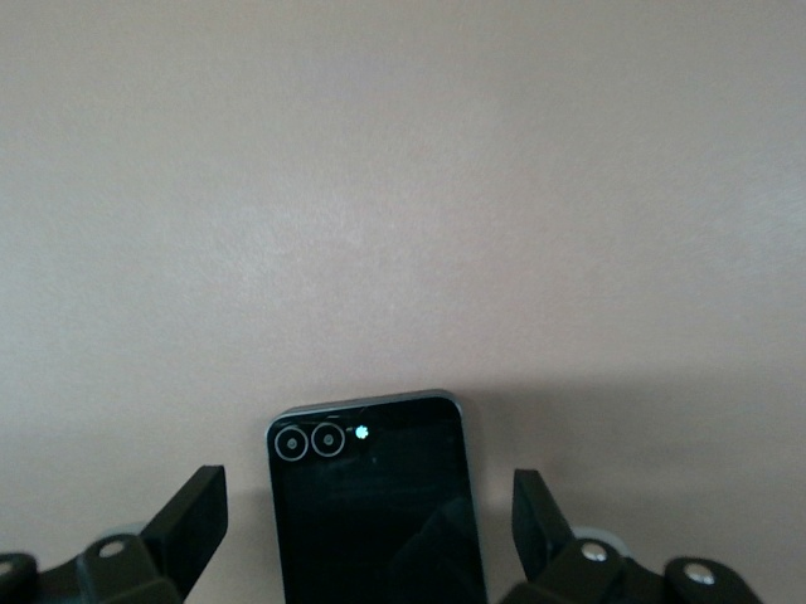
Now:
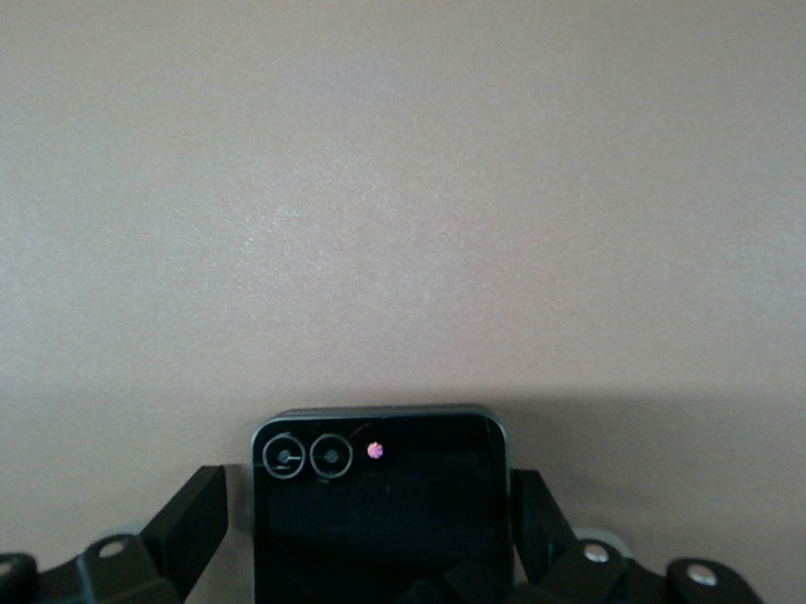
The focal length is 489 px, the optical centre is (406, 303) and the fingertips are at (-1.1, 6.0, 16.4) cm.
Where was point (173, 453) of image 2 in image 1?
[202, 451]
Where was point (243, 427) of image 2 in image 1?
[257, 425]
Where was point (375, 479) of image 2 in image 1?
[363, 454]
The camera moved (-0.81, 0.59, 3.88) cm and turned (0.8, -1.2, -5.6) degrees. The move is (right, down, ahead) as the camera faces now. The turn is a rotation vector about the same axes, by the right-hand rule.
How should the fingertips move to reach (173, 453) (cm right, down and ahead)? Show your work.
In image 1: (202, 451)
Lens distortion: small
Without the rotation = (202, 451) rotated by (-0.8, 1.2, 5.6) degrees = (199, 437)
Disparity in x = 199 - 173 = 26 px
Pixels from centre = 199 - 406 = -207 px
Depth = (focal length * move right - pixels from centre * move ahead) / disparity = (489 * (-0.81) - (-207) * 3.88) / 26 = (-396.09 - (-803.16)) / 26 = 407.07 / 26 = 15.7 cm
Right of the camera = (x - centre x) * depth / focal length = (173 - 406) * 15.7 / 489 = -7.5 cm
Down from the camera = (y - centre y) * depth / focal length = (453 - 303) * 15.7 / 489 = 4.8 cm
From the fingertips = (right, down, depth) - fingertips = (-7.5, 4.8, 15.7) - (-1.1, 6.0, 16.4) = (-6.4, -1.2, -0.7) cm
Between the fingers? no
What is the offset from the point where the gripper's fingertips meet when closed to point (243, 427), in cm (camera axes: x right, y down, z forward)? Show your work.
In image 1: (257, 425)
Lens distortion: small
Without the rotation = (257, 425) rotated by (-0.8, 1.2, 5.6) degrees = (256, 417)
Disparity in x = 256 - 243 = 13 px
Pixels from centre = 256 - 406 = -150 px
Depth = (focal length * move right - pixels from centre * move ahead) / disparity = (489 * (-0.81) - (-150) * 3.88) / 13 = (-396.09 - (-582)) / 13 = 185.91 / 13 = 14.3 cm
Right of the camera = (x - centre x) * depth / focal length = (243 - 406) * 14.3 / 489 = -4.8 cm
Down from the camera = (y - centre y) * depth / focal length = (427 - 303) * 14.3 / 489 = 3.6 cm
From the fingertips = (right, down, depth) - fingertips = (-4.8, 3.6, 14.3) - (-1.1, 6.0, 16.4) = (-3.7, -2.4, -2.1) cm
Between the fingers? no
